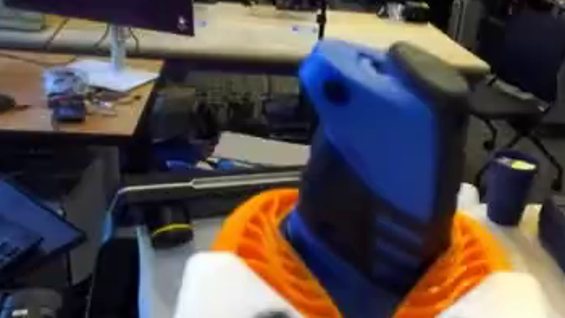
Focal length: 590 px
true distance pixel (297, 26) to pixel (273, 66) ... 47 cm.
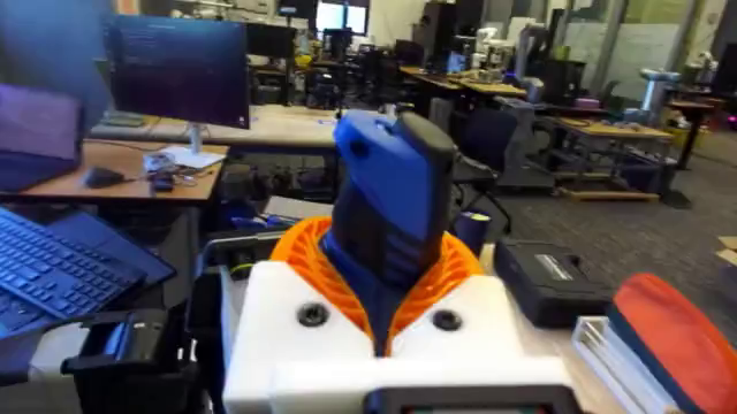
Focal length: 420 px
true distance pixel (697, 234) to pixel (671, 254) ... 70 cm.
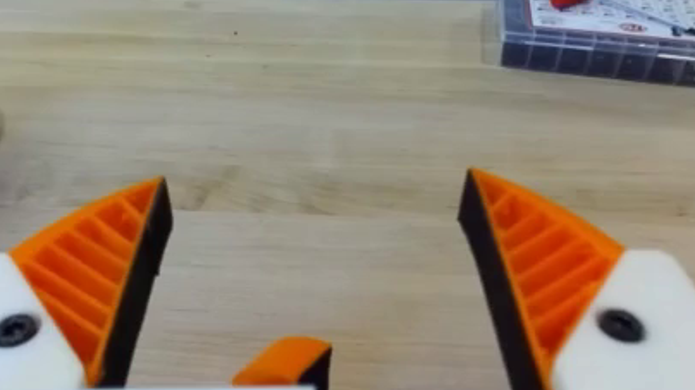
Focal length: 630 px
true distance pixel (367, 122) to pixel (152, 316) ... 22 cm.
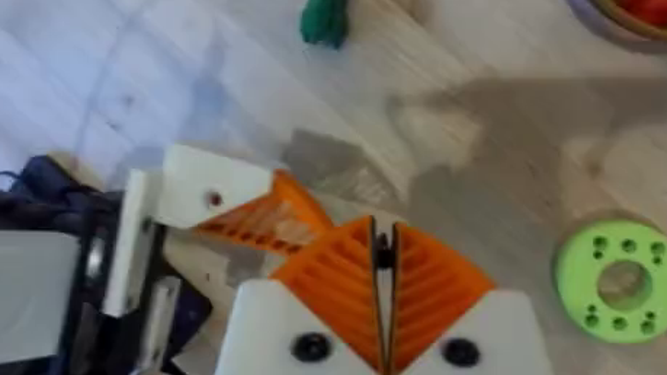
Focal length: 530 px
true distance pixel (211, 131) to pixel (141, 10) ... 11 cm.
